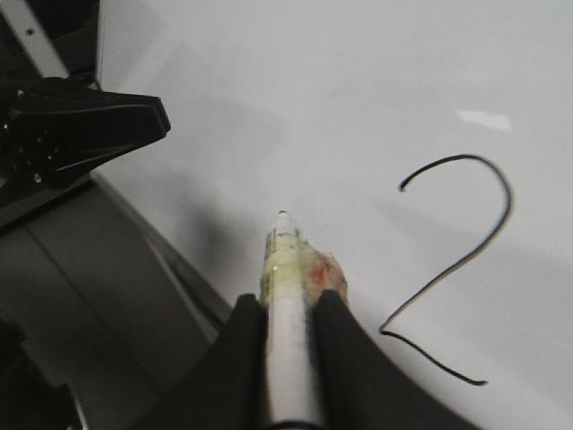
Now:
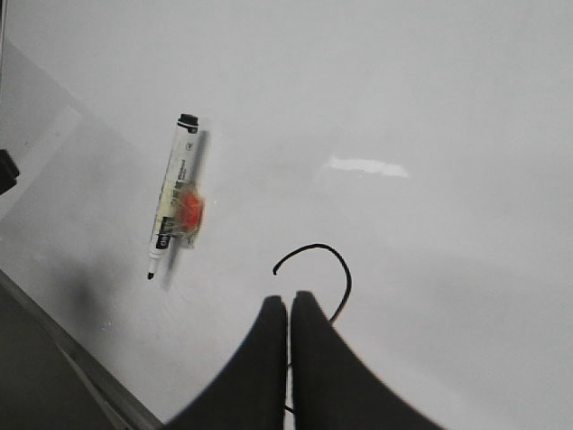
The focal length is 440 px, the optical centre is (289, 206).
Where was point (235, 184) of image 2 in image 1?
[358, 83]
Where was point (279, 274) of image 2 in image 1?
[407, 190]
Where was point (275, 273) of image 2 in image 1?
[402, 189]
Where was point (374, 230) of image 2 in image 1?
[560, 135]
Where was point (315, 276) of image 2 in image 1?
[458, 195]
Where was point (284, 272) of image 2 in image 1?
[414, 187]
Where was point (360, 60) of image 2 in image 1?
out of view
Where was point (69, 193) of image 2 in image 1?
[171, 102]
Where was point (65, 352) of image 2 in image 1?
[164, 261]
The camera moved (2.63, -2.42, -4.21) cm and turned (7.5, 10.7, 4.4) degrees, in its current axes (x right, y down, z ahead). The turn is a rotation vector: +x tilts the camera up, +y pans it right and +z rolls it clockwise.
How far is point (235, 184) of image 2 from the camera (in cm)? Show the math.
In image 1: (358, 83)
Lens distortion: small
Without the rotation = (358, 83) rotated by (-7.5, -10.7, -4.4) degrees = (267, 143)
Parallax in y = 143 - 184 = -41 px
Pixels from centre = 143 - 206 = -63 px
Depth = (focal length * move down - pixels from centre * move ahead) / parallax = (440 * (-2.42) - (-63) * (-4.21)) / (-41) = (-1064.8 - 265.23) / (-41) = -1330.03 / (-41) = 32.4 cm
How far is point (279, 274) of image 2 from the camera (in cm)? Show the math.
In image 1: (407, 190)
Lens distortion: small
Without the rotation = (407, 190) rotated by (-7.5, -10.7, -4.4) degrees = (323, 242)
Parallax in x = 323 - 279 = 44 px
Pixels from centre = 323 - 289 = 34 px
Depth = (focal length * move right - pixels from centre * move ahead) / parallax = (440 * 2.63 - 34 * (-4.21)) / 44 = (1157.2 - (-143.14)) / 44 = 1300.34 / 44 = 29.6 cm
